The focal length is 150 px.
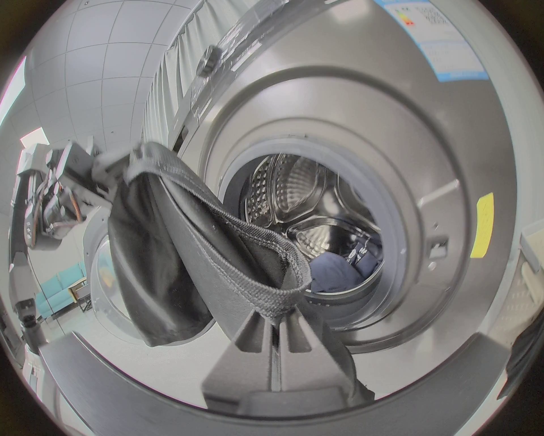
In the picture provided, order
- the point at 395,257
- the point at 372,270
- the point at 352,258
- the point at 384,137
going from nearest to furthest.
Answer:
the point at 384,137, the point at 395,257, the point at 372,270, the point at 352,258

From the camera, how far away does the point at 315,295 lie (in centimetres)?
28.9

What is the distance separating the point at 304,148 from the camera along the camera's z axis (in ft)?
0.456

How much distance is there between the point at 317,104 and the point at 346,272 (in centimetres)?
34.1

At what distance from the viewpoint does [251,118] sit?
171mm

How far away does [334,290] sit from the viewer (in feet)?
0.901

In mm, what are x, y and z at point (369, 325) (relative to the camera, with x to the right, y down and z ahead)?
(135, 151, 152)

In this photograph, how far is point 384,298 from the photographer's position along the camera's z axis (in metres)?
0.131

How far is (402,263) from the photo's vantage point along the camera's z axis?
0.111 metres

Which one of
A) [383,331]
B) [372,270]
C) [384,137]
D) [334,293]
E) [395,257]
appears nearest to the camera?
[384,137]

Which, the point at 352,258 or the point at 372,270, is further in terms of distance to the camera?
the point at 352,258

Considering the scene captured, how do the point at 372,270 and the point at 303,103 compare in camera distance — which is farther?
the point at 372,270

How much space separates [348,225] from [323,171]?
17.9 centimetres

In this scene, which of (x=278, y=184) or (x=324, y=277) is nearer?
(x=324, y=277)

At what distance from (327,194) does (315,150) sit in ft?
1.019

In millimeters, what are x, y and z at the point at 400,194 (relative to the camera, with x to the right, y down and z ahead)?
(112, -20, 102)

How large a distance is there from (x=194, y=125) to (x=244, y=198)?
18.0 centimetres

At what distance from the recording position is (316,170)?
0.426 metres

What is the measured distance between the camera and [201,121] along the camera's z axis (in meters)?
0.217

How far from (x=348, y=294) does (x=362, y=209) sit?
9.53 inches

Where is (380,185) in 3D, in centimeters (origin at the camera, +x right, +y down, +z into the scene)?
(9.4, -2.8, 10.9)

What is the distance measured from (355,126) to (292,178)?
15.80 inches

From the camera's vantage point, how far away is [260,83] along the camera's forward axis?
136 millimetres
